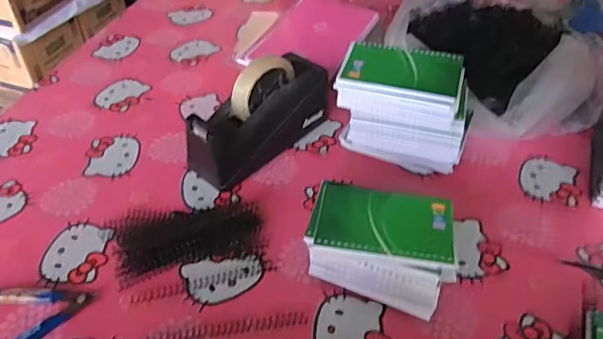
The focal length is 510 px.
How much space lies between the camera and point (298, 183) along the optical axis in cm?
66.2

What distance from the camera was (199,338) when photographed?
1.695 feet

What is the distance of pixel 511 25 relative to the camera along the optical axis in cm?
74.5

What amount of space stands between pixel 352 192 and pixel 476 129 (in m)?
0.237

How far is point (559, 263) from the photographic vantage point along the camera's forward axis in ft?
1.856

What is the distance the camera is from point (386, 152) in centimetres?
64.8

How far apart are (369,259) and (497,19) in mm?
469

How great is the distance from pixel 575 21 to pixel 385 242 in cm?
69.1

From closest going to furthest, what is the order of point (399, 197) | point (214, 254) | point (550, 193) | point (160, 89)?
point (399, 197) → point (214, 254) → point (550, 193) → point (160, 89)

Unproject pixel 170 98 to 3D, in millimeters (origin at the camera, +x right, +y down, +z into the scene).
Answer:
(-208, -115, 807)

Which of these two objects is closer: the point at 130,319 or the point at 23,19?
the point at 130,319

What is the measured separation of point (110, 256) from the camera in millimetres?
579

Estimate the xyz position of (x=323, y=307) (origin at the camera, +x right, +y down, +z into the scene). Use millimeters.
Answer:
(23, 140, 535)

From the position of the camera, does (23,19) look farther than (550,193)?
Yes

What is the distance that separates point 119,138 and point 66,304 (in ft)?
0.876

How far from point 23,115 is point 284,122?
416 mm

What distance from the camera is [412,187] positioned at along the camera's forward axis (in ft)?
2.128

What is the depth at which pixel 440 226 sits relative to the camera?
1.625ft

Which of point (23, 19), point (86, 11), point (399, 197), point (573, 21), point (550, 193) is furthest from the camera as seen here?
point (86, 11)

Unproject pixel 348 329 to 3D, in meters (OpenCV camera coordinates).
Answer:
(0.047, 0.157, 0.519)

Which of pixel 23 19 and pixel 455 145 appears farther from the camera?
pixel 23 19

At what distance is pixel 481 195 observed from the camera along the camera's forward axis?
24.92 inches

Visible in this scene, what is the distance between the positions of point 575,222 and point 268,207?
37.2 cm
